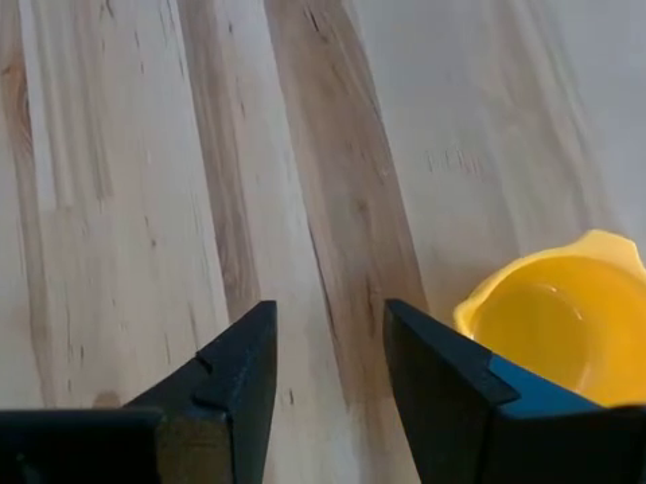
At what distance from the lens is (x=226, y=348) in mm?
75

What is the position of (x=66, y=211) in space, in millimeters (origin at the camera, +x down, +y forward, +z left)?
(-15, 209, 129)

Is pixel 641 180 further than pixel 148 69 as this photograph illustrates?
No

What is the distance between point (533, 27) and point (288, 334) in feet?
0.596

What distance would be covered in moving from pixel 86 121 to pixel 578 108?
0.236m

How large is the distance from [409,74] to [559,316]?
4.98 inches

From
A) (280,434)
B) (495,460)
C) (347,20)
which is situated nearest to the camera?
(495,460)

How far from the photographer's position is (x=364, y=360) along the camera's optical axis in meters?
0.192

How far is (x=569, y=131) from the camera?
20.1 centimetres

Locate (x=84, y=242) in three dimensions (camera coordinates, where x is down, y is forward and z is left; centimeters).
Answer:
(0.0, 20.6, 11.8)

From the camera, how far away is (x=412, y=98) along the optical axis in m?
0.207

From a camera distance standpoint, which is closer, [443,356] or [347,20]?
[443,356]

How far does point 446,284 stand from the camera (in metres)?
0.195

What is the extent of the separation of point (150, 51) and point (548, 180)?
20.2cm

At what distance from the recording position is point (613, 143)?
19.9cm

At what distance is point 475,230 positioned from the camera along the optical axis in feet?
0.647

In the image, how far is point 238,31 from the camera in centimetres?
21.7
